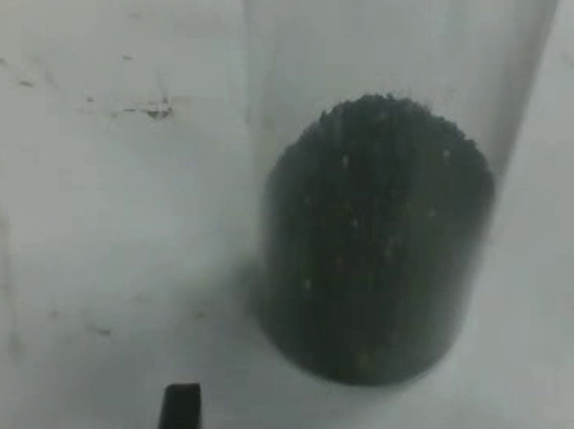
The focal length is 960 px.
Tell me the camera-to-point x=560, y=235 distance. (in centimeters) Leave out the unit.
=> 31.7
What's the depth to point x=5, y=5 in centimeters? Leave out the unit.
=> 38.7
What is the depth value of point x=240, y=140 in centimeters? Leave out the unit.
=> 34.3
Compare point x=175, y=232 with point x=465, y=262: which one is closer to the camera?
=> point x=465, y=262
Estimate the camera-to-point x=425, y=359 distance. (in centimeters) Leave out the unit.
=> 28.0
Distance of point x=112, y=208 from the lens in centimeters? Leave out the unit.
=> 32.5
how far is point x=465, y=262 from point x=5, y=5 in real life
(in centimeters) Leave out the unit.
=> 22.9
